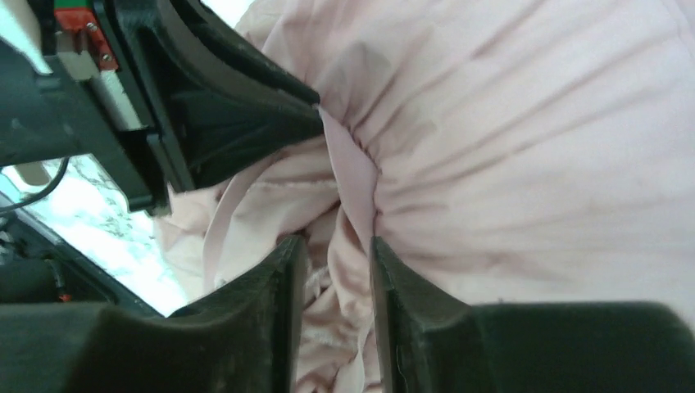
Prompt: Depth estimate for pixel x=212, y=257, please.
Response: 22.3 cm

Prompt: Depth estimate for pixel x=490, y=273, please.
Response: 24.0 cm

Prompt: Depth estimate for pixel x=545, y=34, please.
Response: 20.7 cm

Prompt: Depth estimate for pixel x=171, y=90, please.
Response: 12.4 cm

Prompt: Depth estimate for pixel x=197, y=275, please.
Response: 34.1 cm

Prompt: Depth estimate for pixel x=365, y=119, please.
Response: 22.3 cm

